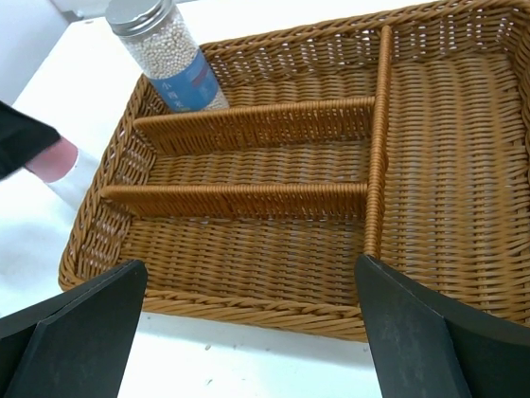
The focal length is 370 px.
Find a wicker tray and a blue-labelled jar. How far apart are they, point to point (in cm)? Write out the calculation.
Wicker tray: pixel (473, 227), depth ≈ 27.8 cm
Blue-labelled jar: pixel (143, 15), depth ≈ 29.9 cm
Offset in the image plane ≈ 30.8 cm
Depth offset = 29.9 - 27.8 = 2.1 cm
Total distance = sqrt(offset in the image plane^2 + depth offset^2) = sqrt(30.8^2 + 2.1^2) = 30.9 cm
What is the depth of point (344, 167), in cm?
34.1
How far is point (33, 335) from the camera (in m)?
0.078
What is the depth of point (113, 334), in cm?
11.6
